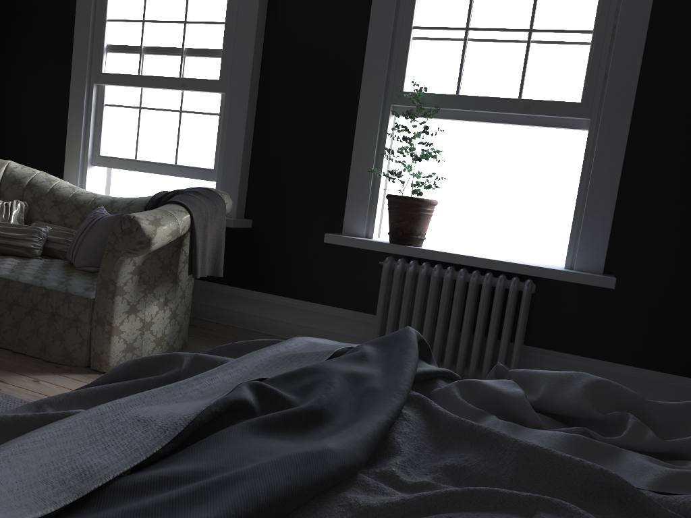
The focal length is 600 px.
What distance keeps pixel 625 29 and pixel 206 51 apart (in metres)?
3.14

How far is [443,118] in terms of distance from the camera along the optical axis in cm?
428

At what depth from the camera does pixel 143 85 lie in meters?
5.12

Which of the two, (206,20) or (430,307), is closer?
(430,307)

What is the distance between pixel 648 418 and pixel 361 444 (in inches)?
29.8

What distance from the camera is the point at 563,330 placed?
4137 mm

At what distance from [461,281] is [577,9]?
1.93m

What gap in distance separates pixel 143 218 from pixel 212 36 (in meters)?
2.25

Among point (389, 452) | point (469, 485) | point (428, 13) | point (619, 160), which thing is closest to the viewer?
point (469, 485)

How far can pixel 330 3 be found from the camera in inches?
181

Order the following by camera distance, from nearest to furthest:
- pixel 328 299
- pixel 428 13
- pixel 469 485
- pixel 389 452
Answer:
pixel 469 485 → pixel 389 452 → pixel 428 13 → pixel 328 299

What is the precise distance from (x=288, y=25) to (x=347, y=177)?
130 cm

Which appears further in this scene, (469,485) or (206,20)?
(206,20)

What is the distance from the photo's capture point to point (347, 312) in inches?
185

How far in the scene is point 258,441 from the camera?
1.12 meters

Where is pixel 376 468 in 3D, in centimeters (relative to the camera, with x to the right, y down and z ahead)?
(6, 39, 118)

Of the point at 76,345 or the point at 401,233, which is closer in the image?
the point at 76,345

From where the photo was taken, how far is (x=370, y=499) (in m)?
1.01

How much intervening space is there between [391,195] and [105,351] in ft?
6.91

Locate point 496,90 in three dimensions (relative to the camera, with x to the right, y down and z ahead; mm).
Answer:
(1041, -1239, 4111)

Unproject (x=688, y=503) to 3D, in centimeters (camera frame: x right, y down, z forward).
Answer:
(61, 41, 106)

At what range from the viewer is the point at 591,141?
12.8 ft

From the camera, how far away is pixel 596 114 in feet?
12.7
